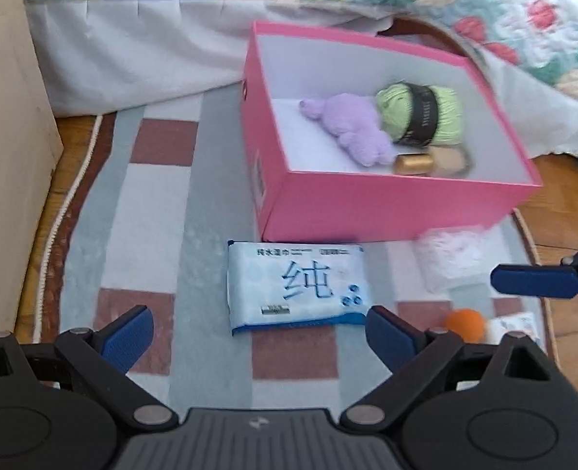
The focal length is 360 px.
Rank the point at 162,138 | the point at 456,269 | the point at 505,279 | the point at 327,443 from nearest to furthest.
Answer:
the point at 327,443, the point at 505,279, the point at 456,269, the point at 162,138

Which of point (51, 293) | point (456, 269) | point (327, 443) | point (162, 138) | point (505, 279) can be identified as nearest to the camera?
point (327, 443)

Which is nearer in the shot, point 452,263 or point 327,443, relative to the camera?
point 327,443

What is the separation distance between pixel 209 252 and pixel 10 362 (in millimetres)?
246

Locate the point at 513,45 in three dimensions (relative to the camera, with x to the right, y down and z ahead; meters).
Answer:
(0.299, -0.239, 0.355)

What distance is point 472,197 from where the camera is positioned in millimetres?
302

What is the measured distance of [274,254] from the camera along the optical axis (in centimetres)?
30.7

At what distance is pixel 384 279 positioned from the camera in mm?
338

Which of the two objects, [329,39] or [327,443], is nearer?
[327,443]

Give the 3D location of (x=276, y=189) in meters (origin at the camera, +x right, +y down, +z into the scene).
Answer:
(-0.009, -0.032, 0.255)

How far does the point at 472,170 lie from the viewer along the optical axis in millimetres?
413

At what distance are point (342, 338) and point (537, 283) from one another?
0.578 ft

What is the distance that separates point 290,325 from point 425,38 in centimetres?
41.2

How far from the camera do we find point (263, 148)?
0.29 meters

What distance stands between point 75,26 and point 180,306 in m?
0.29

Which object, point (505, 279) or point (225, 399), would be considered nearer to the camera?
point (505, 279)

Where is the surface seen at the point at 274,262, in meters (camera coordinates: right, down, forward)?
(-0.012, 0.023, 0.302)

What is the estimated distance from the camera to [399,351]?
110mm

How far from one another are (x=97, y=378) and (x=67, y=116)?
1.287 feet

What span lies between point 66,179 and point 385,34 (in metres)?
0.46

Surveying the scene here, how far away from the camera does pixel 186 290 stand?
0.943 feet

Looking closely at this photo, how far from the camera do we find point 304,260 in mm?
310

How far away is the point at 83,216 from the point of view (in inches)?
11.61
